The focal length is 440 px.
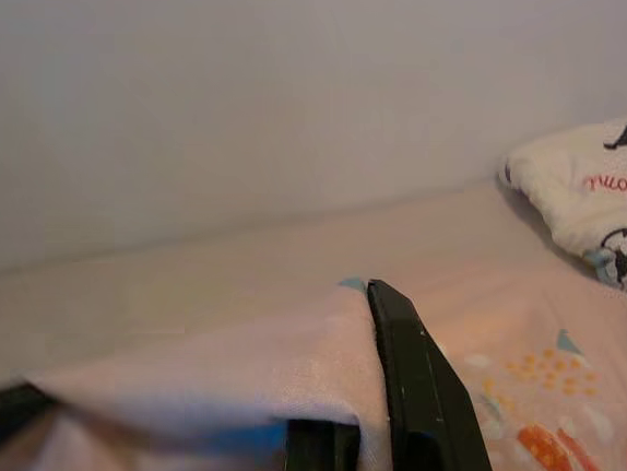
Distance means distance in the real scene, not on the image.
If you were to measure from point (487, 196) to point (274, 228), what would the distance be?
431 millimetres

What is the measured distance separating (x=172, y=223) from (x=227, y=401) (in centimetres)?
91.0

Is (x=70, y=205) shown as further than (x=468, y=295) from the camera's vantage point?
Yes

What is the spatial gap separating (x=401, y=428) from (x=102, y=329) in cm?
82.8

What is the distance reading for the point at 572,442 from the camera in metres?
0.337

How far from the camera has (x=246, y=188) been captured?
89.9 cm

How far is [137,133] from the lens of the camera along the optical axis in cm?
83.7

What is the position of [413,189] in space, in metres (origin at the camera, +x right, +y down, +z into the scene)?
(0.207, -0.095, 0.908)

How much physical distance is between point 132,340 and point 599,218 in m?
0.760

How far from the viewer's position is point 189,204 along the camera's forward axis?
917mm

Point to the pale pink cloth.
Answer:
(248, 366)

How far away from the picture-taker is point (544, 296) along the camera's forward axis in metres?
0.446

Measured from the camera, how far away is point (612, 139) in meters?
0.743

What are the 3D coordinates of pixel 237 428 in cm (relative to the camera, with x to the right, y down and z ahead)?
(-1.4, 3.5, 7.9)

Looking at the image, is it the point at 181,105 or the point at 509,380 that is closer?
the point at 509,380

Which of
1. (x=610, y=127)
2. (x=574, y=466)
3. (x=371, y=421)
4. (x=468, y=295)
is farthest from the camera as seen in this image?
(x=610, y=127)

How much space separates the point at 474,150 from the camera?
87.0 centimetres

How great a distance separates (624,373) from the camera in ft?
1.302
